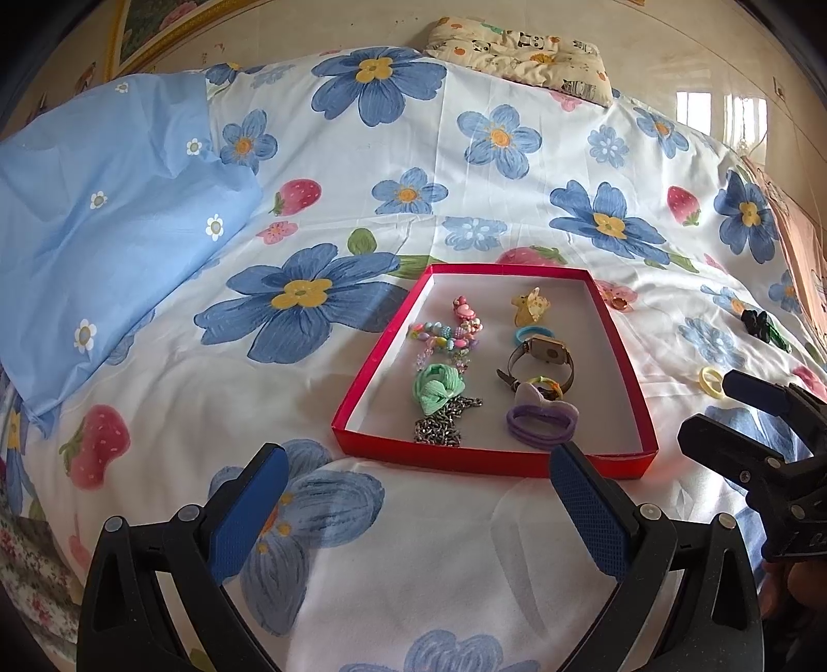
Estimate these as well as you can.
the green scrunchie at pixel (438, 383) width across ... 4 centimeters.
